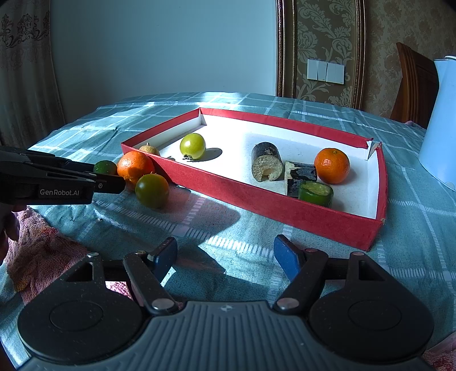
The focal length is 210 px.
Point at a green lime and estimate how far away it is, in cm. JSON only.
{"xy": [152, 188], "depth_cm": 19.4}
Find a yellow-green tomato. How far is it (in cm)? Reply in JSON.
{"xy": [192, 143], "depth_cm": 26.2}
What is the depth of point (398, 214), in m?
0.18
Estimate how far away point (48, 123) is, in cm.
88.0
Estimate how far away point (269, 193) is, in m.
0.17
